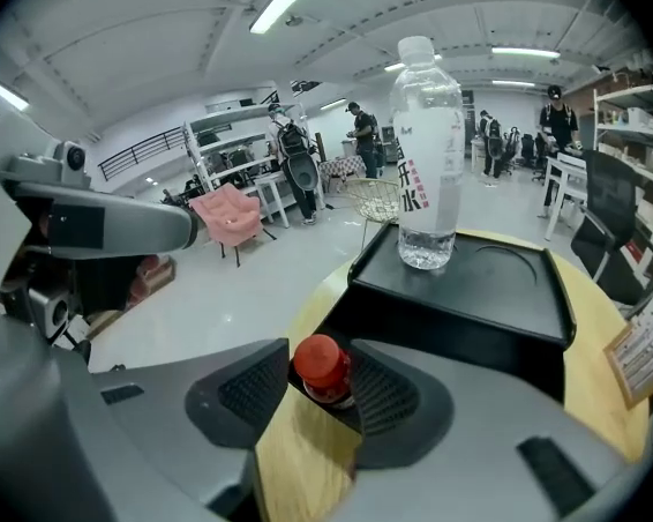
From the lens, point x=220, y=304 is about 1.46 m away.
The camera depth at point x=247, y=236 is 1.90 m.
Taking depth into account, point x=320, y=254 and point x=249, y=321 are 0.94 m apart.
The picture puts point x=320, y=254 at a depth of 1.80 m.
